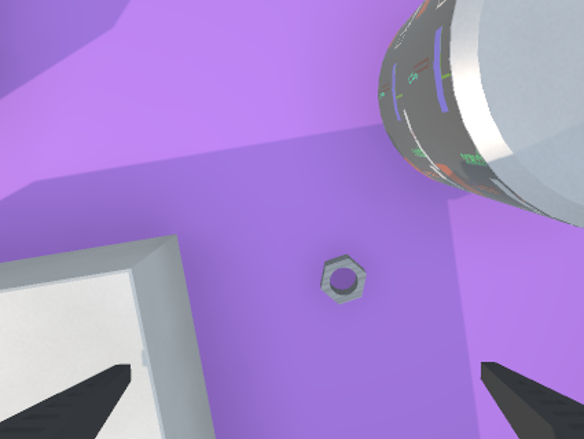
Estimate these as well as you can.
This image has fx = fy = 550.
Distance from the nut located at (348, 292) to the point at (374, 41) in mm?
97 millimeters
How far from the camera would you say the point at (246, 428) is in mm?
230 millimeters
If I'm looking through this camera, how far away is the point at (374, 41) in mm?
206 millimeters
